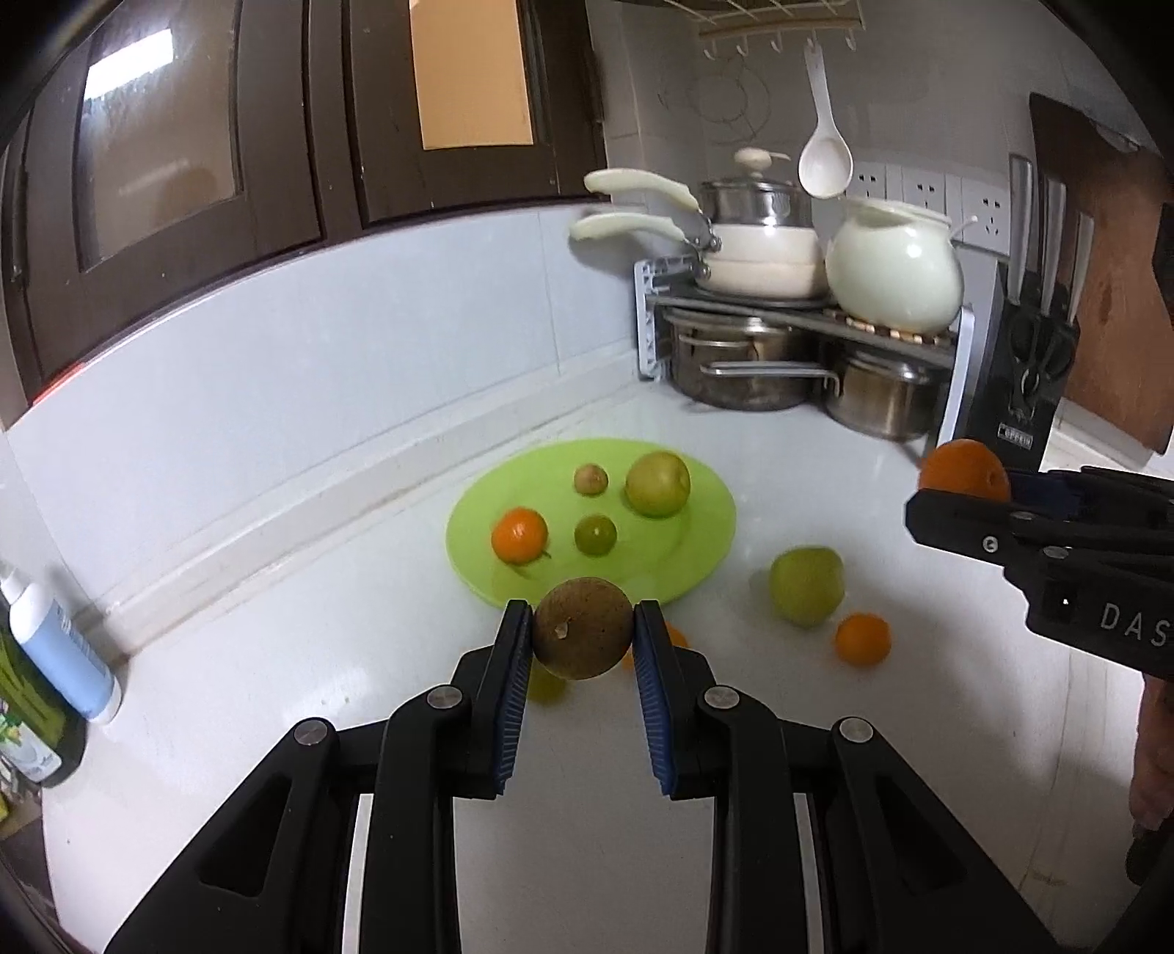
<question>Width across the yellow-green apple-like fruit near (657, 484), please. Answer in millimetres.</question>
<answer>50 millimetres.</answer>
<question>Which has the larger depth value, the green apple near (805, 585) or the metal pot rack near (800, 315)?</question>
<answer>The metal pot rack.</answer>
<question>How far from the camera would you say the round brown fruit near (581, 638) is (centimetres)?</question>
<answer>10.6 centimetres.</answer>
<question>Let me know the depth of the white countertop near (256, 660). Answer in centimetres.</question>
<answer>25.5 centimetres.</answer>
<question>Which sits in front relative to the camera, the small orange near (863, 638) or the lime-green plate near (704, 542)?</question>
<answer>The small orange.</answer>
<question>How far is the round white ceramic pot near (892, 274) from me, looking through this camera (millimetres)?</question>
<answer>296 millimetres.</answer>
